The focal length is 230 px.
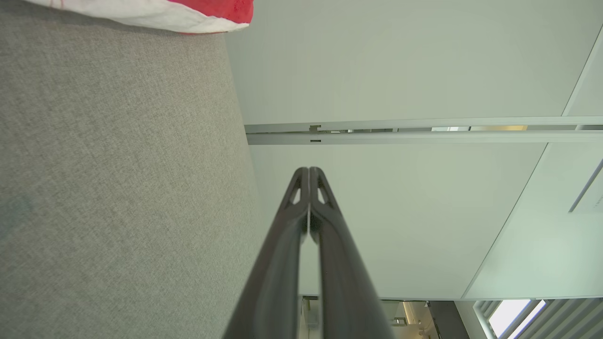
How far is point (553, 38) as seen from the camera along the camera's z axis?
552 mm

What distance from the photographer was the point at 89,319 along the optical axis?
13.6 cm

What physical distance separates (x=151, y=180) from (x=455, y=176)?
2.926ft

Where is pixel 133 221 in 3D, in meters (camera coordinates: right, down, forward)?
(-0.127, 0.045, 0.169)

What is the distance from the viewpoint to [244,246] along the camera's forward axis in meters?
0.373

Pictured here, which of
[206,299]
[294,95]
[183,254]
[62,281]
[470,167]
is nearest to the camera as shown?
[62,281]

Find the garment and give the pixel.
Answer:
[189, 14]

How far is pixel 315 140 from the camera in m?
0.744

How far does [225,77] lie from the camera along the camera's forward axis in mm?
333

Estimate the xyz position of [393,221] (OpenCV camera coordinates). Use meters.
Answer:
(0.360, 0.232, 0.897)

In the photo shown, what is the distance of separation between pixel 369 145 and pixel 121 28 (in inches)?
27.07

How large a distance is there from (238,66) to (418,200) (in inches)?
30.04

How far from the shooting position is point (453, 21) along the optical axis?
559 mm

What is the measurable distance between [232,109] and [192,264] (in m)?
0.220

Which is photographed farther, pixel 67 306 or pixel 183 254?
pixel 183 254

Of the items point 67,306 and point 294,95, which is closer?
point 67,306

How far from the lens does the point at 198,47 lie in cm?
26.1

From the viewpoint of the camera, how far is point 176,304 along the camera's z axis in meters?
0.214
